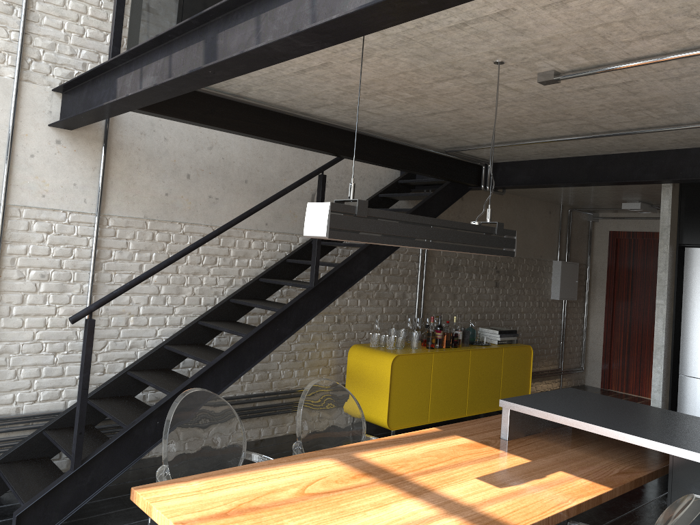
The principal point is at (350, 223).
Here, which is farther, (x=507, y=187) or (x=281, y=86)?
(x=507, y=187)

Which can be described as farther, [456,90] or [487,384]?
[487,384]

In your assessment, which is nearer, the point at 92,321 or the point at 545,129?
the point at 92,321

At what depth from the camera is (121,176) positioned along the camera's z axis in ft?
13.8

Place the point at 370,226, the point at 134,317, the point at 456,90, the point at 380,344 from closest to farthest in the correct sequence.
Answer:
1. the point at 370,226
2. the point at 456,90
3. the point at 134,317
4. the point at 380,344

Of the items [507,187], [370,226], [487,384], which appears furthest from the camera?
[487,384]

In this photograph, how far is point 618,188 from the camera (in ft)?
20.3

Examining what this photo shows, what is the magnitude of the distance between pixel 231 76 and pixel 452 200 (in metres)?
3.10

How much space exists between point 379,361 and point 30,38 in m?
3.55

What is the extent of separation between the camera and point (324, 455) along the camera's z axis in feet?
8.31

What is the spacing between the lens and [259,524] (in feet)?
6.07

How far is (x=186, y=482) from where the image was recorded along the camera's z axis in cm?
214

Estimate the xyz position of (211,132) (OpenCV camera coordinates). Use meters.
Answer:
(-1.07, -0.70, 4.68)

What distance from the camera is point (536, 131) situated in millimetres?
3946

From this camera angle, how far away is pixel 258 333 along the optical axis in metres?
3.91

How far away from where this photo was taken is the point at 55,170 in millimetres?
3935

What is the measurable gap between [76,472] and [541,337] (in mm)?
6131

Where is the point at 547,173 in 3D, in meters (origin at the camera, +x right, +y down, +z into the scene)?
(1.58, -0.40, 4.85)

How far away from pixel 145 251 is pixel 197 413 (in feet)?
6.73

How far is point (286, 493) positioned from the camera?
211 cm

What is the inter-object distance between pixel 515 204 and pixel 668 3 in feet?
18.3

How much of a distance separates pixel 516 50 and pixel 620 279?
689cm

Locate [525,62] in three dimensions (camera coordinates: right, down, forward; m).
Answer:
(0.77, -0.70, 2.65)
